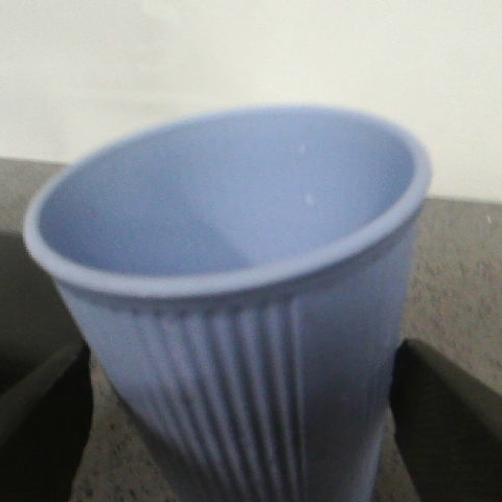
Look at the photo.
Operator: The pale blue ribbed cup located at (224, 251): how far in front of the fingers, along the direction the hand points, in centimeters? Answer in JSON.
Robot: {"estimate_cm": 2.7}
